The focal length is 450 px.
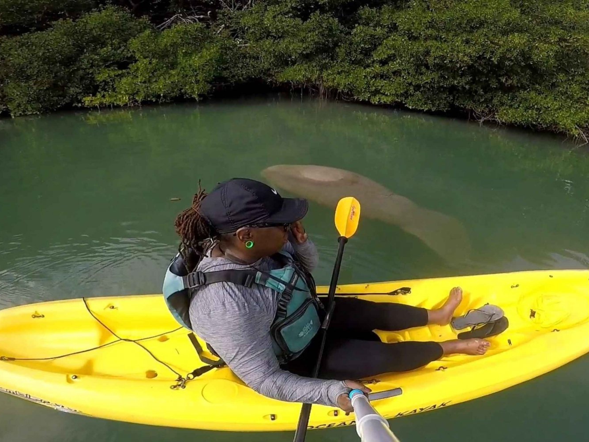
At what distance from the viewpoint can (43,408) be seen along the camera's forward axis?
2.86 metres

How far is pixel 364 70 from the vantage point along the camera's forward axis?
11.3 m

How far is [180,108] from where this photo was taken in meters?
11.7

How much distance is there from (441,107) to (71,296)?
9.06 m

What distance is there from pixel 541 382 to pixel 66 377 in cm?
300

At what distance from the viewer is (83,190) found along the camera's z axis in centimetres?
651

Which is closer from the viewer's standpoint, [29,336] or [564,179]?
[29,336]

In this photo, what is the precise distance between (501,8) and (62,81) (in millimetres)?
10372

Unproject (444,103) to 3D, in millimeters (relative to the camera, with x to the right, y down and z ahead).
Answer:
(3483, -2725, 10438)

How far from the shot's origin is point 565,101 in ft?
28.1

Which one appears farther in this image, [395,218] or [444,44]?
[444,44]

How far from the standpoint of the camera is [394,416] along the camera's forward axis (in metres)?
2.39

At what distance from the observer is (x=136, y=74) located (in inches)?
458

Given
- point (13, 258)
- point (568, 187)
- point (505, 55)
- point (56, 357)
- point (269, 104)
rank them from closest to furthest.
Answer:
1. point (56, 357)
2. point (13, 258)
3. point (568, 187)
4. point (505, 55)
5. point (269, 104)

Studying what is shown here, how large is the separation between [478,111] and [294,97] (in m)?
5.36

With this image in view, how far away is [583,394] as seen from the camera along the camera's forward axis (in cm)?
298

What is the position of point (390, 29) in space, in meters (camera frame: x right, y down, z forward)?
(2.47, -4.93, 11.57)

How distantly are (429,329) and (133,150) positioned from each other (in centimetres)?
691

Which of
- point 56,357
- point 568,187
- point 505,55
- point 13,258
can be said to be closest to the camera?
point 56,357

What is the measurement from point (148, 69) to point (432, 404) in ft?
37.5

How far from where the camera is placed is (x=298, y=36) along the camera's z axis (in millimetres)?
12040

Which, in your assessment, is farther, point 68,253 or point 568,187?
point 568,187

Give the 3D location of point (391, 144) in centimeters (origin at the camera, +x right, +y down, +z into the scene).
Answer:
(191, -150, 884)
